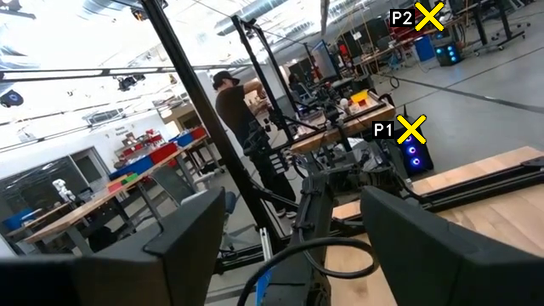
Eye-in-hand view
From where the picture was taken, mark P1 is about 7.9ft away.
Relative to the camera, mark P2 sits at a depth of 17.3ft.
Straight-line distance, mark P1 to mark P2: 13.7ft.
